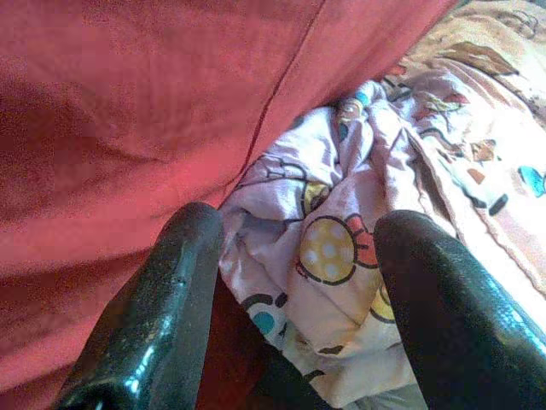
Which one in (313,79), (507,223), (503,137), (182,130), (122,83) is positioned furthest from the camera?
(503,137)

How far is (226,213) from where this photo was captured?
10.80 inches

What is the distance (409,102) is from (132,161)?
48.1cm

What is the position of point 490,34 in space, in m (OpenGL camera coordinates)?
(0.439, 0.341, -0.686)

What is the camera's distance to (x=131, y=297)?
0.062m

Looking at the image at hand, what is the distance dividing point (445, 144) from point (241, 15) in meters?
0.383

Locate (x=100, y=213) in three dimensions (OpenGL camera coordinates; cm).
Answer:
(-5.3, -0.3, -10.6)

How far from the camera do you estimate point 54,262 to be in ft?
0.322

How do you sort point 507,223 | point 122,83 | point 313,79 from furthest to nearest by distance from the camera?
1. point 507,223
2. point 313,79
3. point 122,83

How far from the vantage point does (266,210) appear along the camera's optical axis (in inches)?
10.68

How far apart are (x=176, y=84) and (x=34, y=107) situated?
0.037m

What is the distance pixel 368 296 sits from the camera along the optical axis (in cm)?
23.4

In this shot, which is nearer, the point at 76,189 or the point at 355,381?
the point at 76,189

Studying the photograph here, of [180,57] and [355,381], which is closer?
[180,57]

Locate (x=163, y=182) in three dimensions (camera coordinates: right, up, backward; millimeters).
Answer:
(-40, 8, -127)

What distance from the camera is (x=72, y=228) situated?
0.326 ft

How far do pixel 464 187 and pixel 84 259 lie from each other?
298 millimetres

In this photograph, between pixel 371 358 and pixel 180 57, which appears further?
pixel 371 358

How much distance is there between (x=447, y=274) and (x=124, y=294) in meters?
0.062

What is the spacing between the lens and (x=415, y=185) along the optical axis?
0.274m

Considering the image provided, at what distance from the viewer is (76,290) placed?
0.124 metres

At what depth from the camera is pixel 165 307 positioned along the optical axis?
6.0cm

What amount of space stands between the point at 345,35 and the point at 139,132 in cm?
14.2
